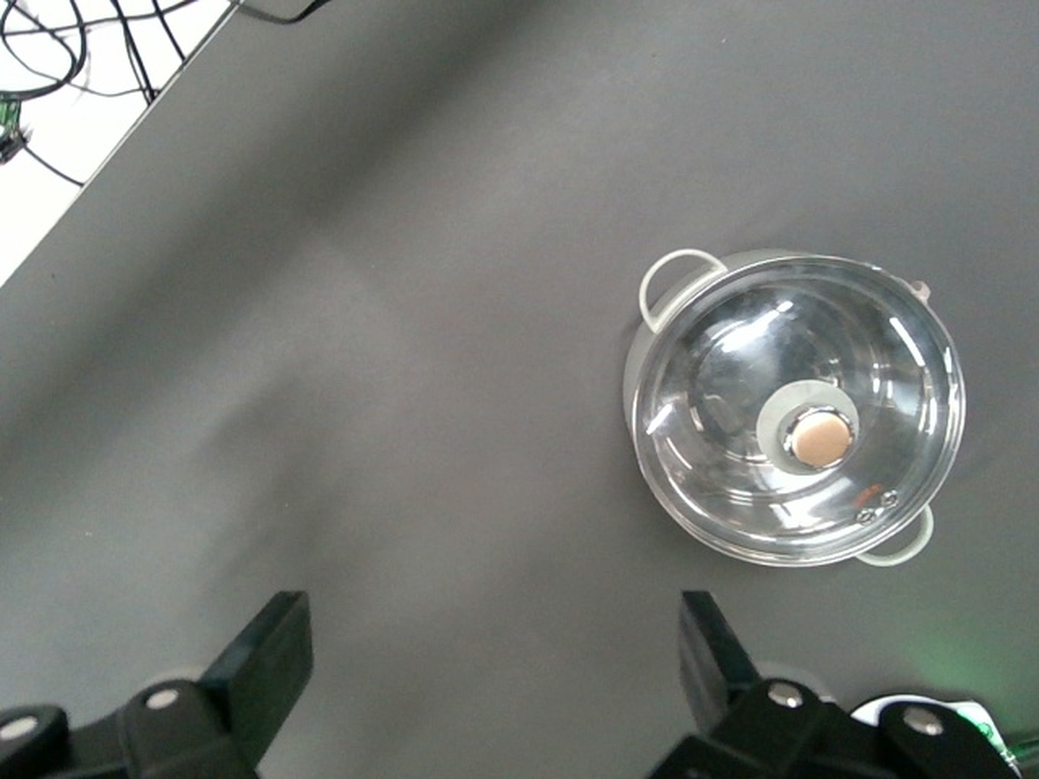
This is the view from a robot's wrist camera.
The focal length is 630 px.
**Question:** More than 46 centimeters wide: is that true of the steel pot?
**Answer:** no

